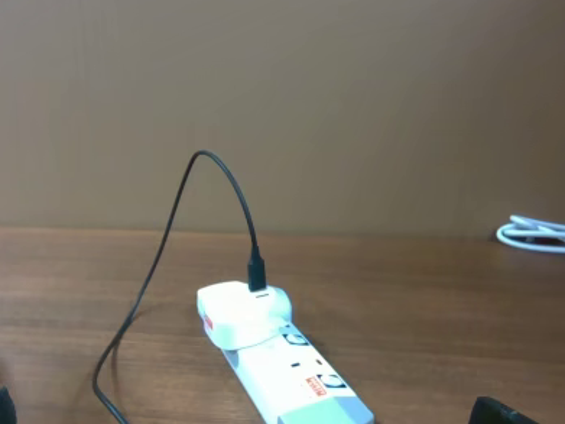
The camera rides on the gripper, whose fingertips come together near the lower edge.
The horizontal offset in the image from the tool tip to the white adaptor seen at (314, 413) is 4.8 centimetres to the right.
For the fingertips to be even with the white adaptor seen at (314, 413), the arm must advance 16.9 centimetres.
